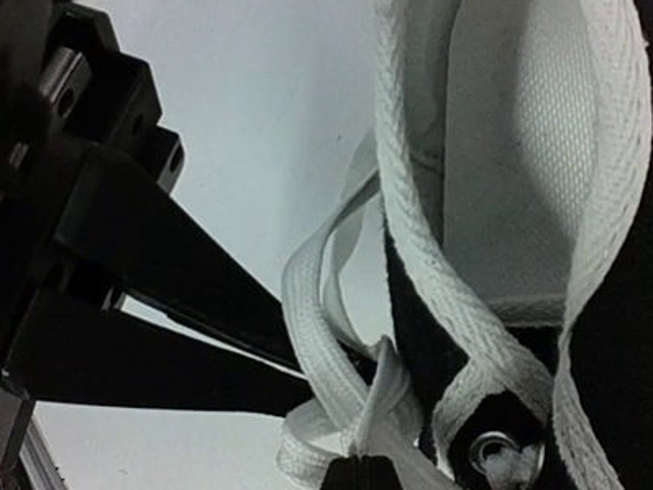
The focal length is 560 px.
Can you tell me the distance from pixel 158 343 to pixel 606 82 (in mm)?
83

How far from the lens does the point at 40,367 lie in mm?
88

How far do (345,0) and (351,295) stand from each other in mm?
105

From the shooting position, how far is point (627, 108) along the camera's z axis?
0.059 m

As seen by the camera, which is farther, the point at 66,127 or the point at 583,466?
the point at 66,127

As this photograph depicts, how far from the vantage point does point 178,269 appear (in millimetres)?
100

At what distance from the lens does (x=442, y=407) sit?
0.090m

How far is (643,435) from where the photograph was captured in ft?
0.220

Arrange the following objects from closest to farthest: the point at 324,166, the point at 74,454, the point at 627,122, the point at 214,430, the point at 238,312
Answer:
the point at 627,122 → the point at 238,312 → the point at 324,166 → the point at 214,430 → the point at 74,454

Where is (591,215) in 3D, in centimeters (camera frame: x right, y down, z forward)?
(3.3, -0.3, 6.4)

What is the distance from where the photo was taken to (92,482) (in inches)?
14.30

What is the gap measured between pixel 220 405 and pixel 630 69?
0.286ft

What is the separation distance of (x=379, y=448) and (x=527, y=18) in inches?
3.53

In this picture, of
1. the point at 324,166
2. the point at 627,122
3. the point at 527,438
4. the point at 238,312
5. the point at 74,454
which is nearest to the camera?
the point at 627,122

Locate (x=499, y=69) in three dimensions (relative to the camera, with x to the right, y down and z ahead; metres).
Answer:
(0.036, -0.037, 0.111)

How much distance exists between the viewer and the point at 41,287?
0.299 ft

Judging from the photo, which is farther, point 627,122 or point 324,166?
point 324,166

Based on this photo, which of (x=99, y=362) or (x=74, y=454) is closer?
(x=99, y=362)

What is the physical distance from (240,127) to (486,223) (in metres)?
0.144

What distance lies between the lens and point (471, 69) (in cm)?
11.4

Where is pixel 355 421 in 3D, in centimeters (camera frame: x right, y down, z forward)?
(0.5, 3.1, 9.6)

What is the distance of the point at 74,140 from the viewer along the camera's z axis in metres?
0.096
